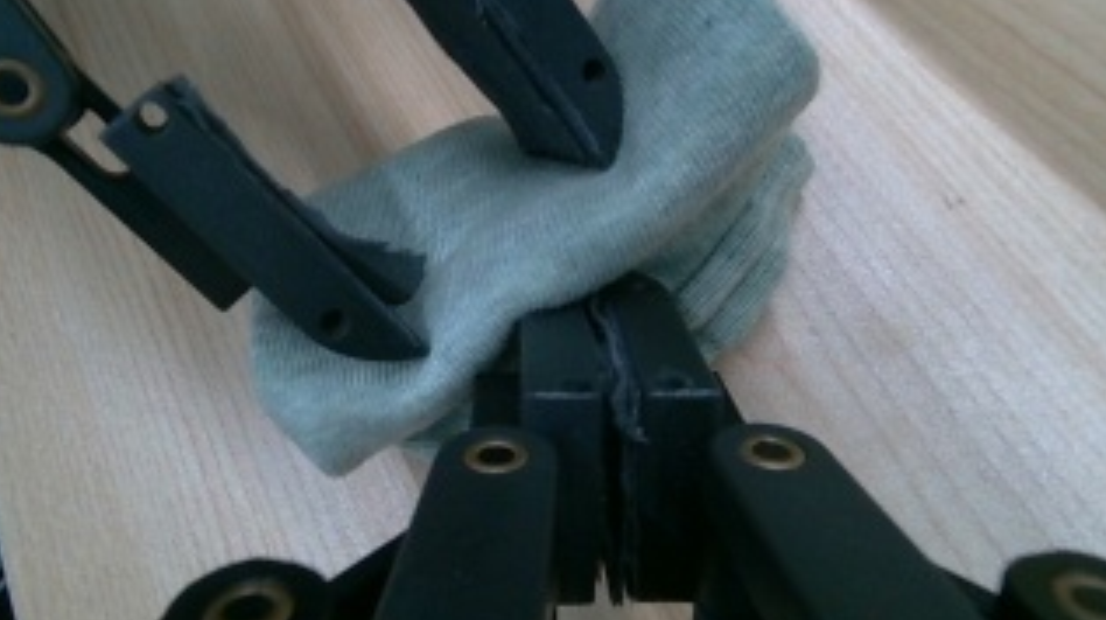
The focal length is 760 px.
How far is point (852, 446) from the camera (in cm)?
10.6
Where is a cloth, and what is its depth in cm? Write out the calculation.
Position in the image: (530, 229)
Edges: (304, 450), (804, 38)
Size in the image = sqrt((804 - 304)^2 + (450 - 38)^2) = 648 px
Actual size: about 7.0 cm
Depth = focal length * actual size / size in the image = 760 * 7.0 / 648 = 8.2 cm
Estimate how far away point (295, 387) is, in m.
0.085
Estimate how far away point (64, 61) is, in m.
0.066
